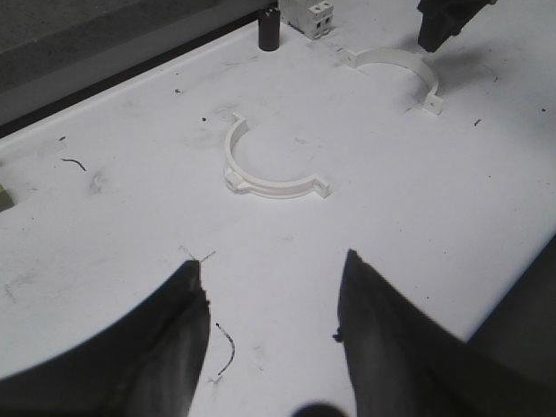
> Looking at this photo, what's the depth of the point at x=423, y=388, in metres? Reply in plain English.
Roughly 0.072 metres.
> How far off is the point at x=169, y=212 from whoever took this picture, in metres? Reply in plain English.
Roughly 0.443 metres from the viewpoint.
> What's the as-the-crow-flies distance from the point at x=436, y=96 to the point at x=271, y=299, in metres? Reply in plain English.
Around 0.323 metres.
